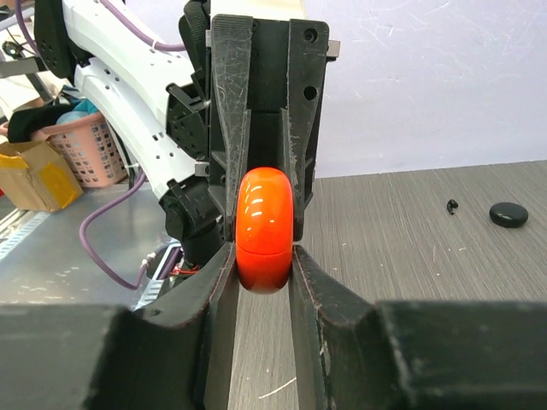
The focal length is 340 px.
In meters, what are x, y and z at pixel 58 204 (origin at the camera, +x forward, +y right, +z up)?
(0.755, -0.477, 0.010)

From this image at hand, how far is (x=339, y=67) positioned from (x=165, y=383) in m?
0.675

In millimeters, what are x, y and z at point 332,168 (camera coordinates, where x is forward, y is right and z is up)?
(760, 145, 91)

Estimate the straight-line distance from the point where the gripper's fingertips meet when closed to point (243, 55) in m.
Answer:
0.102

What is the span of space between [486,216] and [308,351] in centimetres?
56.3

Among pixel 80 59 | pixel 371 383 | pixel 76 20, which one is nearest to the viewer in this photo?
pixel 371 383

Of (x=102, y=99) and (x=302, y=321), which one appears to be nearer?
(x=302, y=321)

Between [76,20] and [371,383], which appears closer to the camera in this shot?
[371,383]

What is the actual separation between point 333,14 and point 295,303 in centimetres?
62.4

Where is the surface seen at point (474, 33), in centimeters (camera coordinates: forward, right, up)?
(58.4, 36.2, 30.8)

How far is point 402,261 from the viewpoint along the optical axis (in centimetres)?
47.4

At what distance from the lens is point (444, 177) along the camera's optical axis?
25.07 inches

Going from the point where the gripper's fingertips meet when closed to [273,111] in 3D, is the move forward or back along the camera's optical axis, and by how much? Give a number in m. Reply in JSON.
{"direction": "forward", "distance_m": 0.049}

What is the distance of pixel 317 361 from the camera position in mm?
61

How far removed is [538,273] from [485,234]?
0.087 meters

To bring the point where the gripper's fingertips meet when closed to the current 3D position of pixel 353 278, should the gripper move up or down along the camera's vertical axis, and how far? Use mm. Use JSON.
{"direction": "down", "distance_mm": 78}

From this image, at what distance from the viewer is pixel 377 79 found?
2.113ft

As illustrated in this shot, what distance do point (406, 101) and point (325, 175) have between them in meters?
0.227

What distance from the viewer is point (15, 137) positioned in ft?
2.393

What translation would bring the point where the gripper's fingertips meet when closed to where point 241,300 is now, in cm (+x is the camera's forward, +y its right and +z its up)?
(30.8, -3.5, -10.7)

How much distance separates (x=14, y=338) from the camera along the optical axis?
0.032 m

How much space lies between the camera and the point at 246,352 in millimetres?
390

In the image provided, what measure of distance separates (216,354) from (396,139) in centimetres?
70.9

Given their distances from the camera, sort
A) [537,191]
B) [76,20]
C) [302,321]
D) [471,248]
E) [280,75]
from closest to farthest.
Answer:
[302,321] < [280,75] < [76,20] < [471,248] < [537,191]

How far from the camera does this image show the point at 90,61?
412mm

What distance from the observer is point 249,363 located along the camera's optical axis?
378mm

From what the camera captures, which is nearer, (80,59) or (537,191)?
(80,59)
